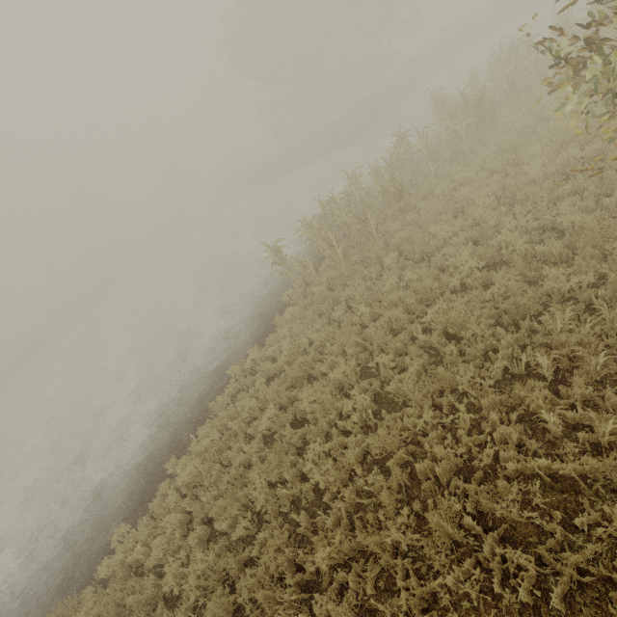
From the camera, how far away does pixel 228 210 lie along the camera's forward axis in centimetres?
3303

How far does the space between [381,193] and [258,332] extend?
6436mm

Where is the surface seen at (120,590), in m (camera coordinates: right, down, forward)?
(-3.83, 5.76, 6.30)

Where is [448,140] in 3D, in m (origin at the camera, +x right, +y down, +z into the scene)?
(5.76, -6.91, 12.67)

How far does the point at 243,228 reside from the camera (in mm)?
23984

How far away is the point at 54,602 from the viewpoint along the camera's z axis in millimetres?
7336

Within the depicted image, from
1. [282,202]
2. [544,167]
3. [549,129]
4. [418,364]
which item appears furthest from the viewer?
[282,202]

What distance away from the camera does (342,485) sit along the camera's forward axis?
5422 millimetres

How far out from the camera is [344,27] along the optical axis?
967 inches

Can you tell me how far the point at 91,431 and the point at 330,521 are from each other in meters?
12.8

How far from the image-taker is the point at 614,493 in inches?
147

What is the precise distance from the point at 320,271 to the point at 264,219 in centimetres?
1317

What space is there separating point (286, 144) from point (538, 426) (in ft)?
108

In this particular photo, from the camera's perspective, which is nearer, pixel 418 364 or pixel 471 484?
pixel 471 484

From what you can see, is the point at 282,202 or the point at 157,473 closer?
the point at 157,473

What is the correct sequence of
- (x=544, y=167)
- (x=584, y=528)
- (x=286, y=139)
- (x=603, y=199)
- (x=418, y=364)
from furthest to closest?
(x=286, y=139)
(x=544, y=167)
(x=603, y=199)
(x=418, y=364)
(x=584, y=528)

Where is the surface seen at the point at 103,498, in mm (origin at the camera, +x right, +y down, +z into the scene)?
(-6101, 5670, 9188)

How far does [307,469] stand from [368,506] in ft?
3.90

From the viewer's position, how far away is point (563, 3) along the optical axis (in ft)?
66.1

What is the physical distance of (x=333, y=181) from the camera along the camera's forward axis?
64.5 ft

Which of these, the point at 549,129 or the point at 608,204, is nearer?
the point at 608,204
